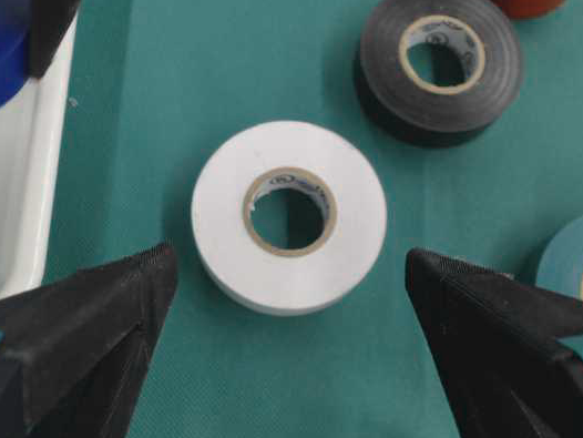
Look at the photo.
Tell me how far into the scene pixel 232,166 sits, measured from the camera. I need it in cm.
27.3
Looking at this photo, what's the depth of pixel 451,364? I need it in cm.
14.4
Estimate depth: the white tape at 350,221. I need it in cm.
27.1
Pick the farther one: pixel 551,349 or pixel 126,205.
pixel 126,205
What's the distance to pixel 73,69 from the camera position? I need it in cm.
29.6
